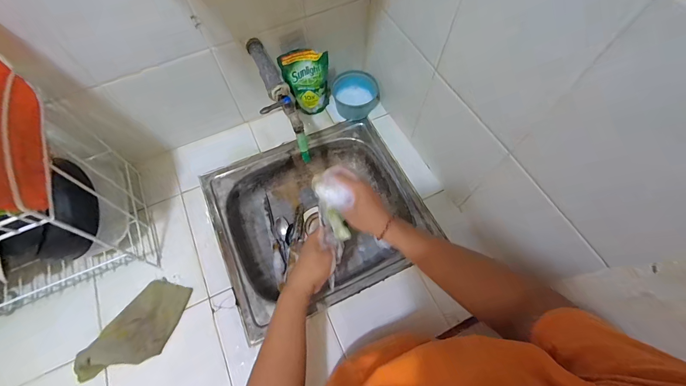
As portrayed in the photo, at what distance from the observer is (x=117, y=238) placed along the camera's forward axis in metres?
0.59

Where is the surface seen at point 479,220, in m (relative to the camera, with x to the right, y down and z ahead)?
(0.286, 0.058, 0.623)

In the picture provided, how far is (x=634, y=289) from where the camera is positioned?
1.215 ft

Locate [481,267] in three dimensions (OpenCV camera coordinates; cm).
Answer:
(19.0, 10.3, 40.9)

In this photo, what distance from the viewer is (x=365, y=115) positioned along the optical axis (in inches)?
30.22

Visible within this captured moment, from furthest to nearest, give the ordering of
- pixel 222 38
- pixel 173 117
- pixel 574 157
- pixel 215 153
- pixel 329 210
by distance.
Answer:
pixel 215 153 → pixel 173 117 → pixel 222 38 → pixel 329 210 → pixel 574 157

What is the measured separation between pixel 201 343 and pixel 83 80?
50.1cm

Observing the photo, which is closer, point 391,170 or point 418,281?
point 418,281

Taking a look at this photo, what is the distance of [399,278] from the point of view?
58.8 cm

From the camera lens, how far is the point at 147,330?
0.55 meters

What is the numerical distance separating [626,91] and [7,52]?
30.59 inches

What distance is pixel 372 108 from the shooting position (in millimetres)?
773

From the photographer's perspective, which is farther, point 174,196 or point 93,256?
point 174,196

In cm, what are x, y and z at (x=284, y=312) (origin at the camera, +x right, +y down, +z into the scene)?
(-8.3, 16.9, 42.1)

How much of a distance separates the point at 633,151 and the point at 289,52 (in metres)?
0.57

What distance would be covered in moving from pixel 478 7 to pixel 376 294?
499mm

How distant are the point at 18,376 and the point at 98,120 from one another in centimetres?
49.9

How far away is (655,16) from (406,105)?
0.46 meters

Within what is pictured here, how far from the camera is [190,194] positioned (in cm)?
67.3

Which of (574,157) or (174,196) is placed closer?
(574,157)

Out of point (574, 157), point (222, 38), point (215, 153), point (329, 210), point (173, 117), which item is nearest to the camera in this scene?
point (574, 157)

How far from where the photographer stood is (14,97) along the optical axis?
404mm

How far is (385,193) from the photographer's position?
2.492 feet
